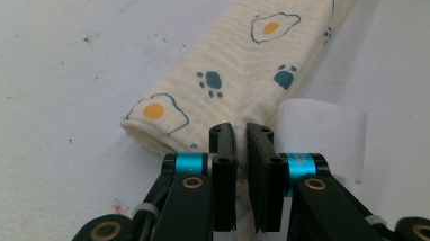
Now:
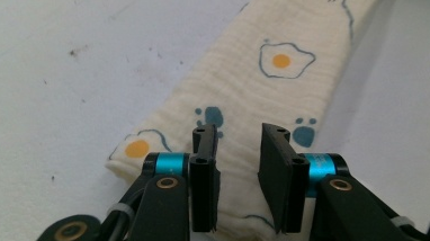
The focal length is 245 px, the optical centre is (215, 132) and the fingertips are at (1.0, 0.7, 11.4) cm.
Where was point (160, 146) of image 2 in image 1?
[172, 108]
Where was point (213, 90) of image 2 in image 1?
[211, 59]
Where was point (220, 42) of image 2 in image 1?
[216, 21]
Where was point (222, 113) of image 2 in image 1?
[220, 77]
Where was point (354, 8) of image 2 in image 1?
out of view
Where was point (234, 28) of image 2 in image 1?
[228, 10]
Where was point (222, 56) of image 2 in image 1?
[218, 32]
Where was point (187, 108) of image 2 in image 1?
[190, 72]
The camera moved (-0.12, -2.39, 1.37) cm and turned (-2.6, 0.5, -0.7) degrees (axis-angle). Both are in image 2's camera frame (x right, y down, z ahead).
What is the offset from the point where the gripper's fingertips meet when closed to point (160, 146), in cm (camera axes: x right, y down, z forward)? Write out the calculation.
In image 1: (172, 108)
Lens distortion: small
Corrected for the turn = (172, 108) rotated by (2.6, -0.5, 0.7) degrees = (170, 96)
Shift in y = 96 - 146 = -50 px
Pixels from centre = 96 - 132 = -36 px
Depth = (focal length * move down - pixels from centre * move ahead) / shift = (245 * (-2.39) - (-36) * 1.37) / (-50) = (-585.55 - (-49.32)) / (-50) = -536.23 / (-50) = 10.7 cm
Right of the camera = (x - centre x) * depth / focal length = (160 - 215) * 10.7 / 245 = -2.4 cm
Down from the camera = (y - centre y) * depth / focal length = (146 - 132) * 10.7 / 245 = 0.6 cm
Offset = (right, down, depth) - fingertips = (-2.4, 0.6, 10.7) - (1.0, 0.7, 11.4) = (-3.4, -0.1, -0.7) cm
Is that point where the fingertips would close? maybe
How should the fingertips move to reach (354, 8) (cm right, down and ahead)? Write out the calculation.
In image 1: out of view, so can't triangulate
Estimated depth ≈ 16.9 cm
Right of the camera ≈ 9.7 cm
Down from the camera ≈ -8.7 cm
Offset = (right, down, depth) - fingertips = (9.7, -8.7, 16.9) - (1.0, 0.7, 11.4) = (8.7, -9.4, 5.5) cm
Is that point where the fingertips would close? no
